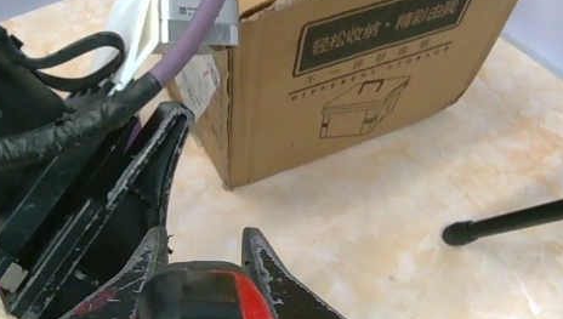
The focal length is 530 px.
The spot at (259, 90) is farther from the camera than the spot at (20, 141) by 0.21m.
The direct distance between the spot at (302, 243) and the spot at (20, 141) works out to 0.30m.
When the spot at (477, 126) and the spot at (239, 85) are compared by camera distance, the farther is the spot at (477, 126).
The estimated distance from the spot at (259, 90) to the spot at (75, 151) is 0.18m.
